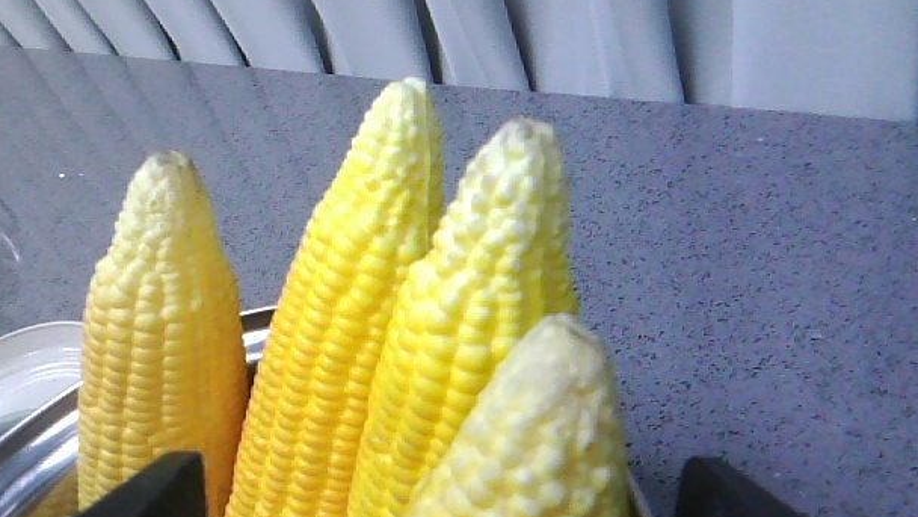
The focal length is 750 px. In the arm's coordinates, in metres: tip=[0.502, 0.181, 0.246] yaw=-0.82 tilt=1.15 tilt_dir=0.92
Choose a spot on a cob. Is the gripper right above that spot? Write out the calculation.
Cob: at (163, 357)
Where the gripper would land: (445, 511)
Gap right in the picture ≈ -0.084 m
Gap up in the picture ≈ 0.068 m
Picture right, in the arm's axes = (cos(yaw), sin(yaw)) = (cos(-0.82), sin(-0.82)) = (0.682, -0.731)
Picture up, in the arm's axes = (-sin(yaw), cos(yaw)) = (0.731, 0.682)
Move = gap right · picture right + gap up · picture up = -0.084 · (0.682, -0.731) + 0.068 · (0.731, 0.682) = (-0.008, 0.108) m
New position = tip + move = (0.502, 0.181) + (-0.008, 0.108) = (0.494, 0.289) m
Length of the move = √((-0.008)² + 0.108²) = 0.108 m
Lined up (within 0.02 m)? 0.108 ≥ 0.02, so no
